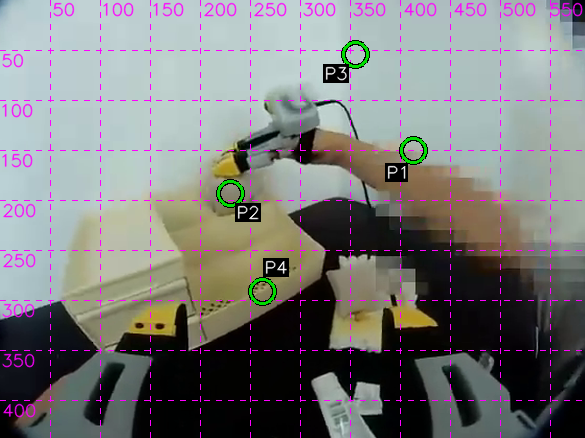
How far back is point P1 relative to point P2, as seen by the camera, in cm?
~17.1 cm.

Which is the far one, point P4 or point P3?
Point P3.

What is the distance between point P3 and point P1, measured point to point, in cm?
~33.7 cm.

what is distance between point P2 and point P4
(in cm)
~17.0 cm.

